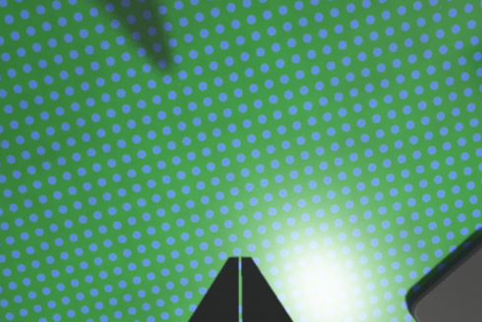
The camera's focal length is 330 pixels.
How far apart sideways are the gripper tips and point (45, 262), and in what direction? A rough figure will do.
Probably 13 cm to the left.
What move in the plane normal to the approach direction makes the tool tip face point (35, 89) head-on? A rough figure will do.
12 cm to the left and 7 cm up in the end effector's frame.
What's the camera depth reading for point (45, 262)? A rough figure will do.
It's roughly 21 cm from the lens.
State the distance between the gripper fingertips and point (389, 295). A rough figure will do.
Roughly 15 cm.
